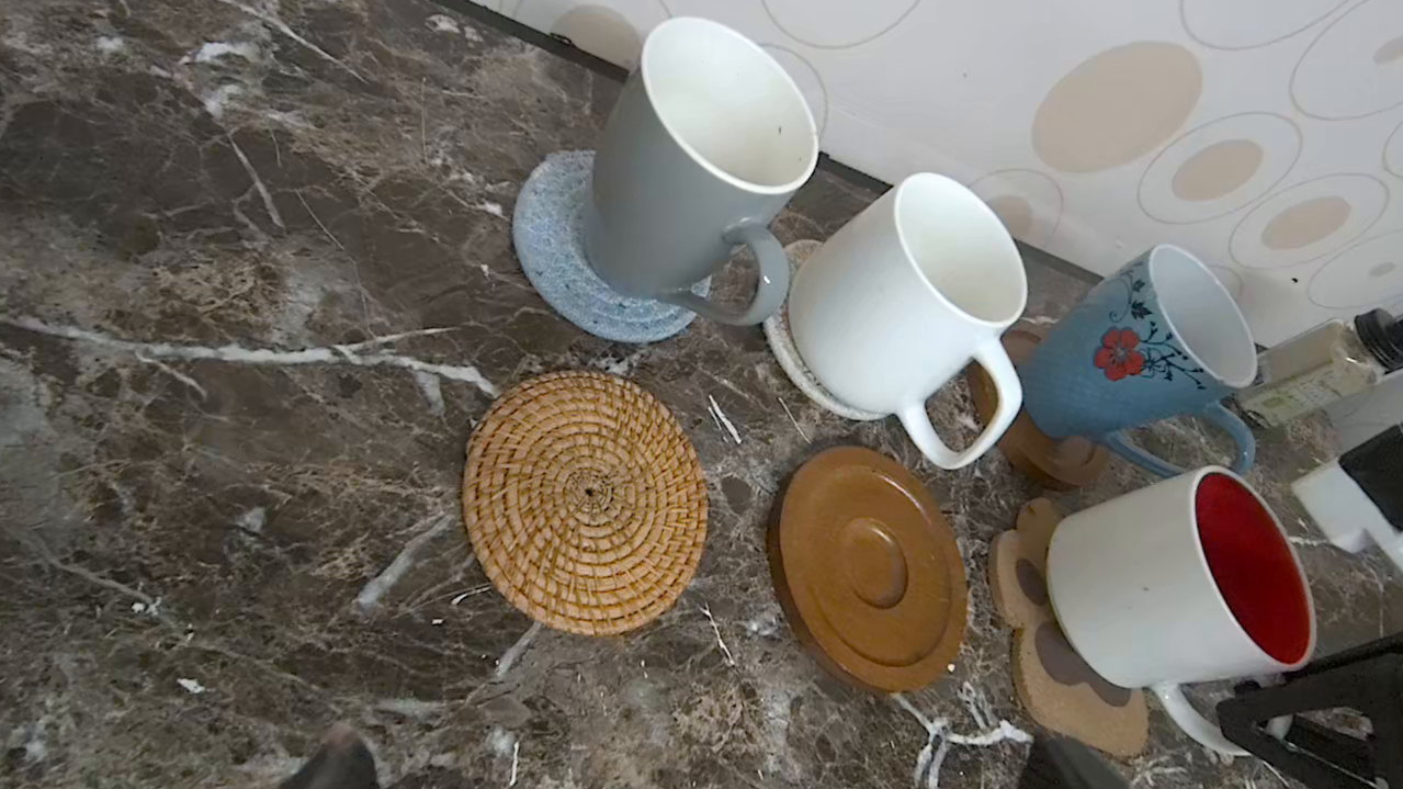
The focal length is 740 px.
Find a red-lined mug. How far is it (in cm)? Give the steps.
Location: (1175, 573)
Endpoints: (1118, 684), (1255, 492)
Size in pixels = √((1255 − 1118)² + (684 − 492)²) = 236 px
Real size ≈ 10.9 cm
Depth = focal length × real size / size in pixels = 740 × 10.9 / 236 = 34.2 cm
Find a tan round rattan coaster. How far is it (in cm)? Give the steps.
Location: (583, 477)
Endpoints: (585, 372), (585, 632)
Size in pixels = 632 − 372 = 260 px
Real size ≈ 10.3 cm
Depth = focal length × real size / size in pixels = 740 × 10.3 / 260 = 29.3 cm
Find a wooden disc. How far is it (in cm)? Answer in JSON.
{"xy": [868, 568], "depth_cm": 35.5}
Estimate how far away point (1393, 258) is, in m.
0.620
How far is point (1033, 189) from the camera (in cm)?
56.4
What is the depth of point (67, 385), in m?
0.244
